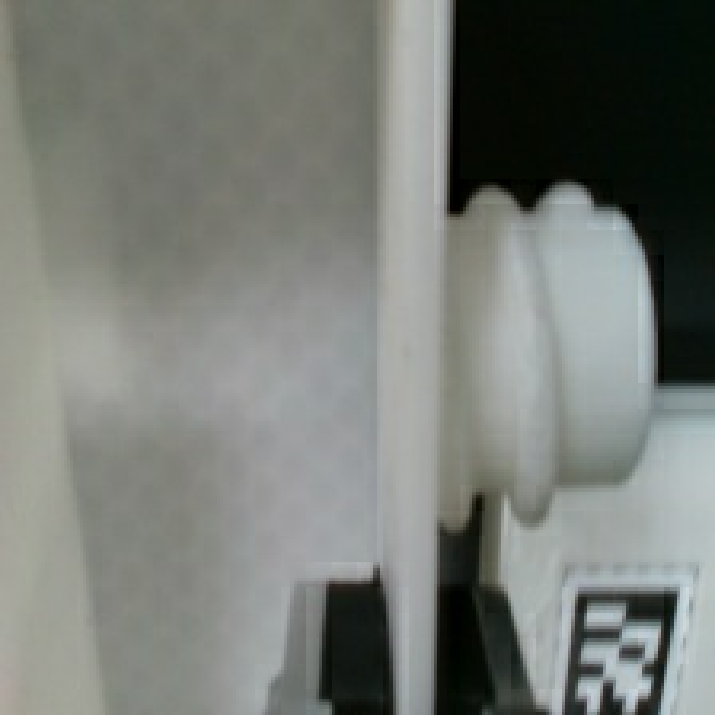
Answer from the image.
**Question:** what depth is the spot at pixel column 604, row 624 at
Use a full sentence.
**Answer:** The camera sees the spot at pixel column 604, row 624 at a depth of 95 mm.

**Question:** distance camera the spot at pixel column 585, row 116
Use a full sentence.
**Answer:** Measured from the camera, the spot at pixel column 585, row 116 is 87 mm away.

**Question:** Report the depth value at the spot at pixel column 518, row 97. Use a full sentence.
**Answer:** In this image, the depth of the spot at pixel column 518, row 97 is roughly 86 mm.

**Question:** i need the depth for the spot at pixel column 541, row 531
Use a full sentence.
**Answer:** The picture puts the spot at pixel column 541, row 531 at a depth of 91 mm.

